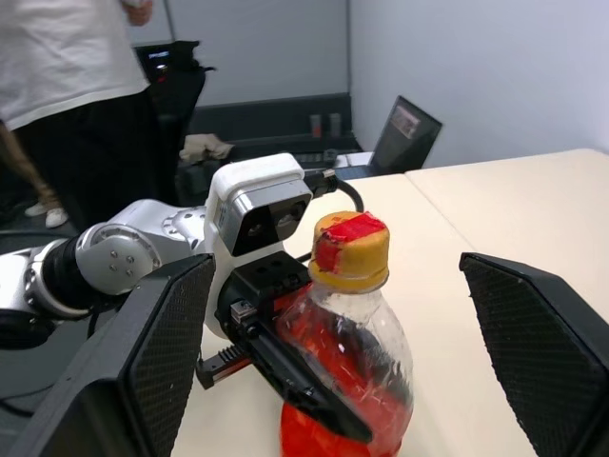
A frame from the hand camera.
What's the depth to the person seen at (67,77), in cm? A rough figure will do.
84 cm

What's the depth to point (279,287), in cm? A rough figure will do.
20 cm

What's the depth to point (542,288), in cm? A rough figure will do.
7 cm

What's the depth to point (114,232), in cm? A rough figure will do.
26 cm

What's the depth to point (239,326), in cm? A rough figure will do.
19 cm

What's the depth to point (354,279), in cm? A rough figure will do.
14 cm

